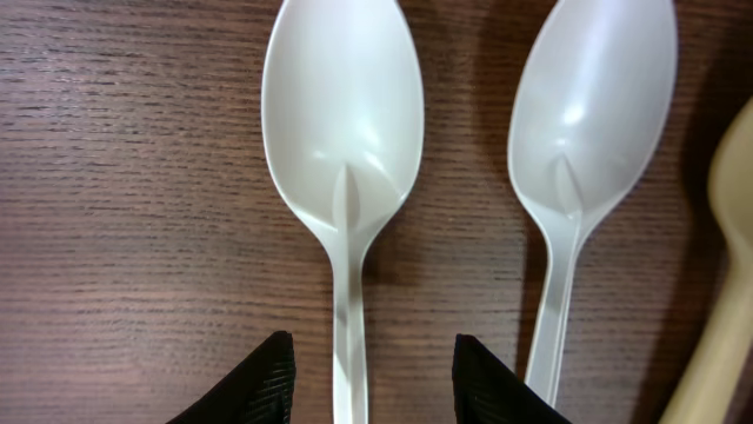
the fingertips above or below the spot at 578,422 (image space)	above
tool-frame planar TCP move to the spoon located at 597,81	5.1 centimetres right, 6.2 centimetres up
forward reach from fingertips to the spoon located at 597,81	1.9 centimetres
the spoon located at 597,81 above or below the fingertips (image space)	above
